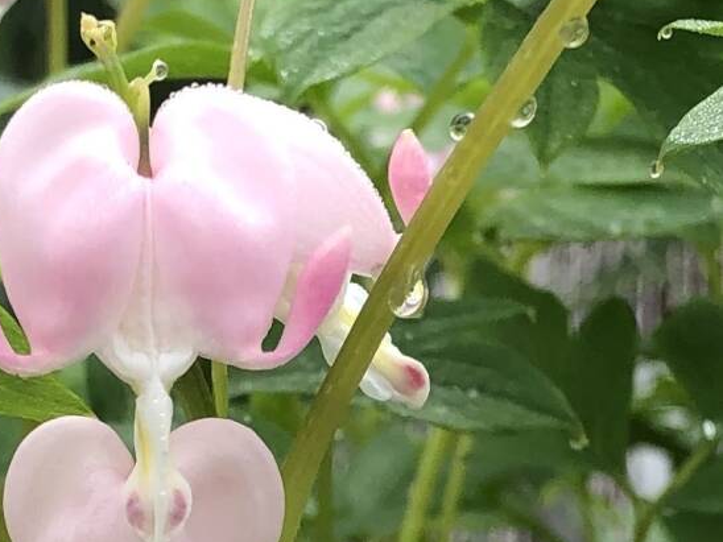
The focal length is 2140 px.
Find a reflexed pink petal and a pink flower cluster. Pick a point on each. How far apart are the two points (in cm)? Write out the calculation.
Reflexed pink petal: at (70, 215), depth ≈ 16.8 cm
Pink flower cluster: at (160, 505), depth ≈ 16.4 cm
Difference across the image ≈ 2.4 cm
Depth difference = 16.8 − 16.4 = 0.4 cm
Total distance = √(difference across the image² + depth difference²) = √(2.4² + 0.4²) = 2.4 cm
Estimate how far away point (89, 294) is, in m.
0.168
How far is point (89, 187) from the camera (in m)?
0.169
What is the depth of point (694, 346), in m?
0.293
